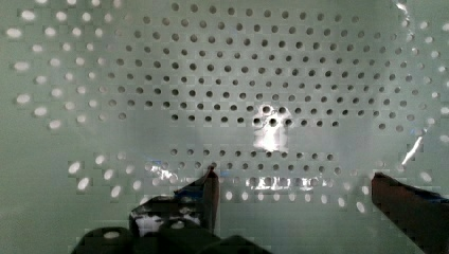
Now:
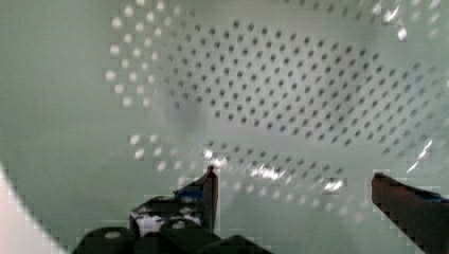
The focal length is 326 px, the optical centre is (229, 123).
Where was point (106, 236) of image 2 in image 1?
on the gripper
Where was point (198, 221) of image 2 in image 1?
on the gripper
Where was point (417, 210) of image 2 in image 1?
on the gripper
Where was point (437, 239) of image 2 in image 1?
on the gripper
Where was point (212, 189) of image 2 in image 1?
on the gripper
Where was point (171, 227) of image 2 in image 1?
on the gripper
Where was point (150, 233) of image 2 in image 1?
on the gripper
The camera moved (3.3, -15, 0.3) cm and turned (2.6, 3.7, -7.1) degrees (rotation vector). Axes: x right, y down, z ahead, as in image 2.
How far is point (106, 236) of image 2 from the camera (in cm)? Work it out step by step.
In image 1: it moves with the camera, so can't triangulate
Estimated depth ~ 9.6 cm
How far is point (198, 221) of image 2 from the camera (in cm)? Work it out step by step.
In image 1: it moves with the camera, so can't triangulate
Estimated depth ~ 10.8 cm
